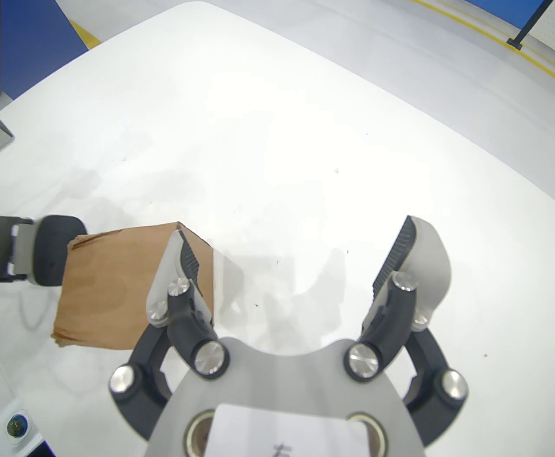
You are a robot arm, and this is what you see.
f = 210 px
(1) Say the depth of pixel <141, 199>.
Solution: 9.6 inches
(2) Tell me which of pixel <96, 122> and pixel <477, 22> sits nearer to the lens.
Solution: Pixel <96, 122>
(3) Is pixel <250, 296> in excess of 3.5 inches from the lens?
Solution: Yes
